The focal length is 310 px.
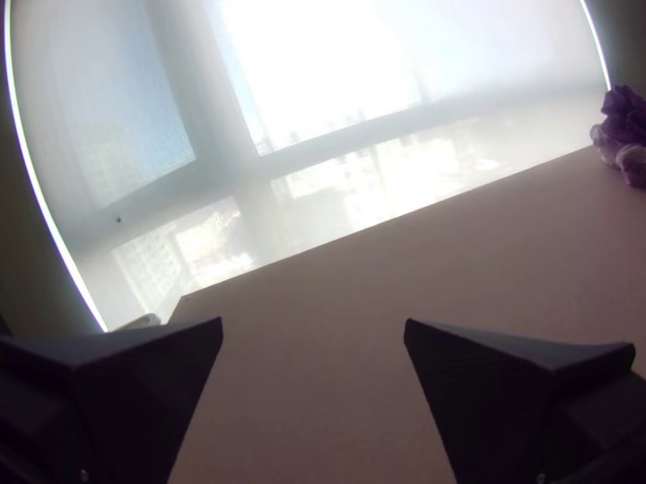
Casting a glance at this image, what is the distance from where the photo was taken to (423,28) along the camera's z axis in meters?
0.603

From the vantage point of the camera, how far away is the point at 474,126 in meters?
0.692

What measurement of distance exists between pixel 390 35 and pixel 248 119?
1.289 feet

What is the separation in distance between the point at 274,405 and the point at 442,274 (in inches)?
8.50

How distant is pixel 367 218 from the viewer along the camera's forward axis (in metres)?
0.727

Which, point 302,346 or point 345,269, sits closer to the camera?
point 302,346

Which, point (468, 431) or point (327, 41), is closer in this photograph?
point (468, 431)

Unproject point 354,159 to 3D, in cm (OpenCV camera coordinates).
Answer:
(7.3, -18.8, 68.2)

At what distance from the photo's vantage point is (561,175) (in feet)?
1.441

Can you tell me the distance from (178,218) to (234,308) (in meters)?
0.374

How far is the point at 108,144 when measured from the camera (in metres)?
0.585

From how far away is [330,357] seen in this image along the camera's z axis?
0.853 ft

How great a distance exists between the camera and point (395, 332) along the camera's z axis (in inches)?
10.26

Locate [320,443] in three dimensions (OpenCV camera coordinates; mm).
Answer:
(0, 137, 179)

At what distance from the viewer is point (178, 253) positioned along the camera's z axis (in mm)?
690

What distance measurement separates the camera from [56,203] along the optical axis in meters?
0.598

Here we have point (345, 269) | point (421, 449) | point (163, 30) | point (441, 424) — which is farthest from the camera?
point (163, 30)

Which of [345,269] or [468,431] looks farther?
[345,269]

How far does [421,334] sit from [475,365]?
1.18 inches

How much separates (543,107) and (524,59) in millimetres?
154

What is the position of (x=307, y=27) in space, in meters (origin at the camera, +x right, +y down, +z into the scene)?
(-0.031, -0.486, 0.577)

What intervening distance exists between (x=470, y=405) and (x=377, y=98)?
69.5cm

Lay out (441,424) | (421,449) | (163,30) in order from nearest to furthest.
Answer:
1. (441,424)
2. (421,449)
3. (163,30)
